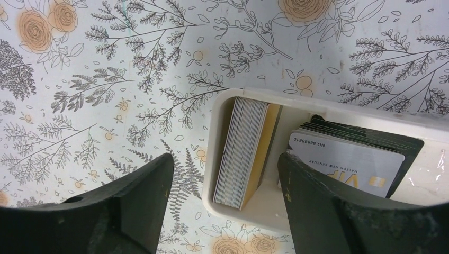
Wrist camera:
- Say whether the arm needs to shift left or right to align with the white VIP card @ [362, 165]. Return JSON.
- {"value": "right"}
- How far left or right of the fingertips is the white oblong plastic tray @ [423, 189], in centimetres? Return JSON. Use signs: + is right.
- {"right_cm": 16.6}
